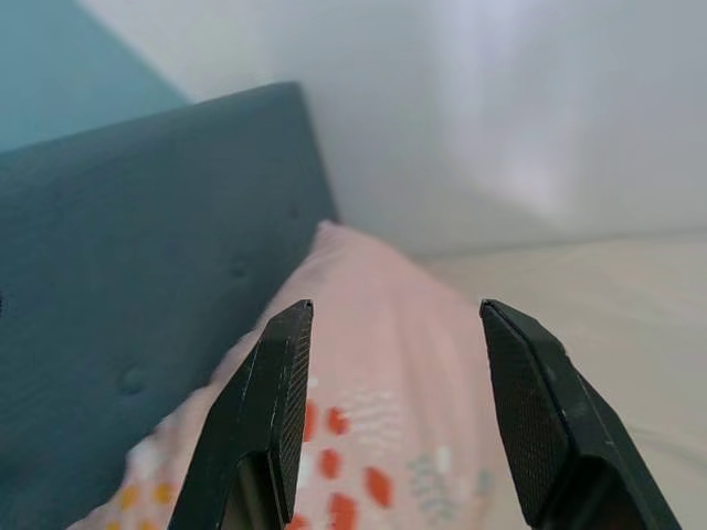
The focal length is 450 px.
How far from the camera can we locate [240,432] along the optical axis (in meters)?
0.070

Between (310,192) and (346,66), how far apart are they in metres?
0.247

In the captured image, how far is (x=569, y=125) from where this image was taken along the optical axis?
799mm

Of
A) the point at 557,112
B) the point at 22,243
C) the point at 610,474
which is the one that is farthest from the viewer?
the point at 557,112

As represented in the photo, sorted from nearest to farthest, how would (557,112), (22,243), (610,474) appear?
(610,474), (22,243), (557,112)

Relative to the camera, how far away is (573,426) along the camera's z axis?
0.069m

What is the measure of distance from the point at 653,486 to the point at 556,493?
0.015 meters

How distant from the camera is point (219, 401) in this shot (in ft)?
0.251

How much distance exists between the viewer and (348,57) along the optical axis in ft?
2.700

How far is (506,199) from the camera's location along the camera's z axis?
2.843 feet

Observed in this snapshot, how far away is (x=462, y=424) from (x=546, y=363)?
1.312 ft

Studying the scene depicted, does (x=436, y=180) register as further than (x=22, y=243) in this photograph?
Yes

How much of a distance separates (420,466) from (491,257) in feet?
1.860

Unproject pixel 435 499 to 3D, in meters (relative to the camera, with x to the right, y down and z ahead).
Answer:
(0.070, 0.211, 0.385)

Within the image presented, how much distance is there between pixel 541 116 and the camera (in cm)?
80.3

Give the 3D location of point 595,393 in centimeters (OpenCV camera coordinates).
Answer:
(4.1, 2.3, 7.5)

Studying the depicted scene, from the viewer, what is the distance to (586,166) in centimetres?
81.6

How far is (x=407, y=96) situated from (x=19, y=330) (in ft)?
2.350

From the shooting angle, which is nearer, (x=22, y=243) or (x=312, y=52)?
(x=22, y=243)

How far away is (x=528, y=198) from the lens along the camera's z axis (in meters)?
0.857

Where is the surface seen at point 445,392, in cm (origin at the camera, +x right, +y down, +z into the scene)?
(9.2, 13.7, 45.2)
